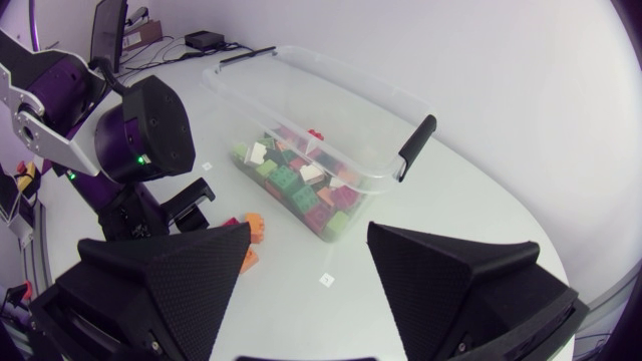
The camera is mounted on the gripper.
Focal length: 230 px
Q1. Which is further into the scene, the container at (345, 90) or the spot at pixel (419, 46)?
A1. spot at pixel (419, 46)

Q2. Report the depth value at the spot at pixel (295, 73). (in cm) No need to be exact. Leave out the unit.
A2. 39

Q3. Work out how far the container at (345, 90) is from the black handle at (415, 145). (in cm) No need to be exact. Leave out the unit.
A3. 18

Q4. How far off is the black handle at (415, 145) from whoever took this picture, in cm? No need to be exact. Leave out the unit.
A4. 19

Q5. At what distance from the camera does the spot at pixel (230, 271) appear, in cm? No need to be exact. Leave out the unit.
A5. 8

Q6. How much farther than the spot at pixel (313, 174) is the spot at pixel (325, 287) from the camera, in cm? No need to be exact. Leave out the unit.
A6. 4

